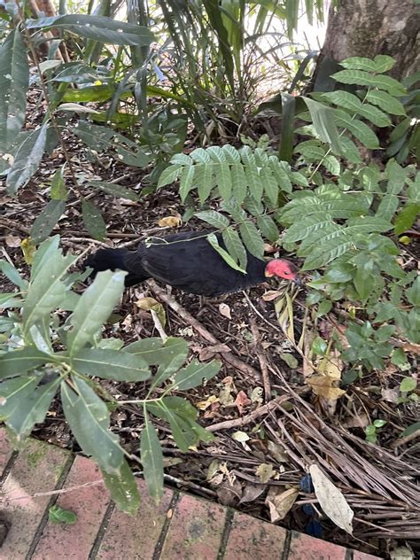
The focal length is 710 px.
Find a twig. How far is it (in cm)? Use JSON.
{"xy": [203, 331], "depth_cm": 177.0}
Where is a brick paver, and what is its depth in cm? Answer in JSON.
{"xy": [84, 512], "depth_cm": 136.3}
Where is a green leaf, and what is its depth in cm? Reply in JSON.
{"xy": [97, 28], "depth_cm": 138.7}
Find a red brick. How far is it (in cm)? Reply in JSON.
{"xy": [194, 530], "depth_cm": 135.3}
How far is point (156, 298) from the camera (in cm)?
188.8
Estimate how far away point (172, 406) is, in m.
1.194
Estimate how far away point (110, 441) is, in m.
0.980
